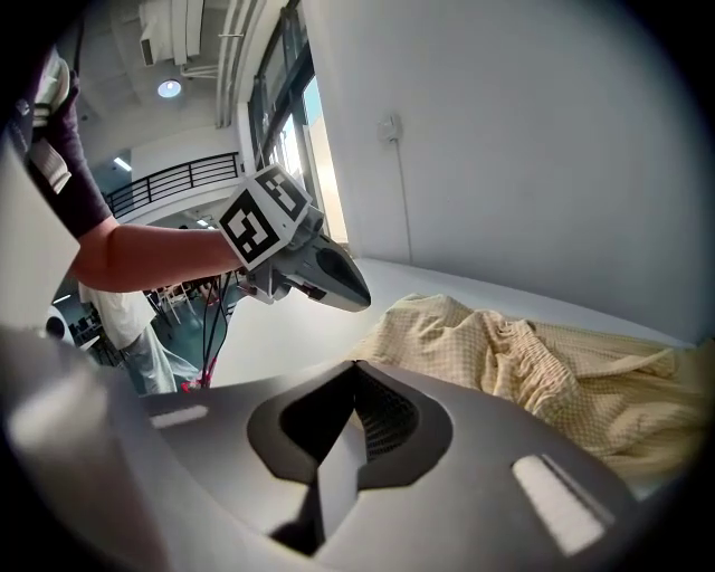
Operator: Say which is more distant from the camera: pixel (352,318) or pixel (277,315).
Robot: pixel (277,315)
Operator: how far away is pixel (420,292) from the camera in this shot
Robot: 14.8 in
Operator: Where along the depth axis is pixel (238,332), counting from the camera?
Robot: 13.4 in
Operator: Judging by depth only, is pixel (209,198) nearer to the viewer than pixel (381,143)?
Robot: nope
Operator: Could you estimate how far pixel (377,278) is from the camera?
Robot: 20.7 in
Operator: Pixel (238,332) and pixel (277,315): distance?
Robot: 4.1 in
Operator: How far apart are pixel (377,278) and pixel (352,318) in real space, point to point?
Robot: 8.8 in
